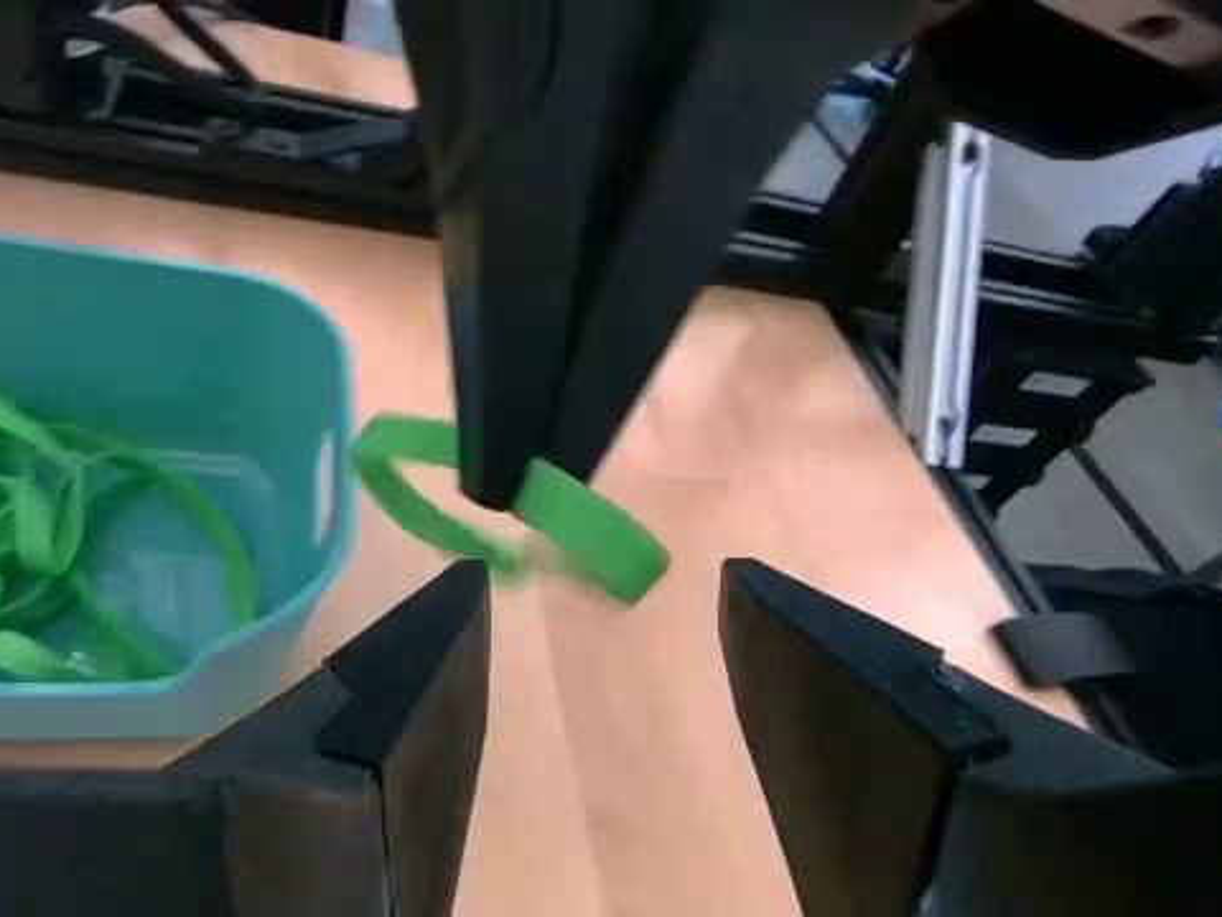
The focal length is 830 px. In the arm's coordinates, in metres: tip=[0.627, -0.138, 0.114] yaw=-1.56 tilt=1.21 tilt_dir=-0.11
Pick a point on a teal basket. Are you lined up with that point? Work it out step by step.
Teal basket: pixel (260, 345)
Where the gripper would land if lowered straight down: (438, 908)
Error right in the image ≈ -0.068 m
Error up in the image ≈ 0.110 m
Image right, in the arm's axes = (cos(yaw), sin(yaw)) = (cos(-1.56), sin(-1.56)) = (0.011, -1.000)
Image up, in the arm's axes = (-sin(yaw), cos(yaw)) = (1.000, 0.011)
Move = error right × image right + error up × image up = -0.068 × (0.011, -1.000) + 0.110 × (1.000, 0.011) = (0.109, 0.069) m
Target = tip + move = (0.627, -0.138) + (0.109, 0.069) = (0.736, -0.069) m
Length of the move = √(0.109² + 0.069²) = 0.129 m
Lined up (within 0.02 m)? 0.129 ≥ 0.02, so no
